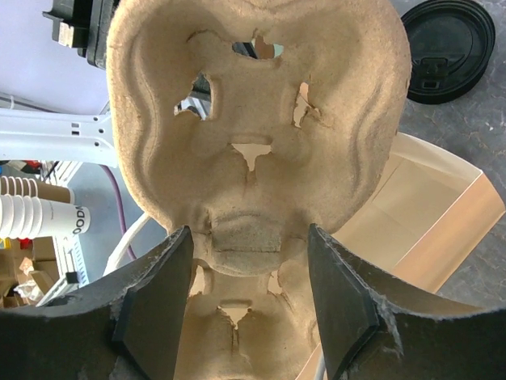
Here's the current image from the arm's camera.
1. Which side of the fingers is the black lid at pixel <448, 24> on, and how far over?
(A) left: 19.0 centimetres (B) right: 19.0 centimetres
(B)
2. how far forward along the tool axis is the black lid at pixel <448, 24> relative to the finger tips
(A) 67.4 centimetres (B) 41.6 centimetres (C) 25.7 centimetres (D) 15.9 centimetres
(C)
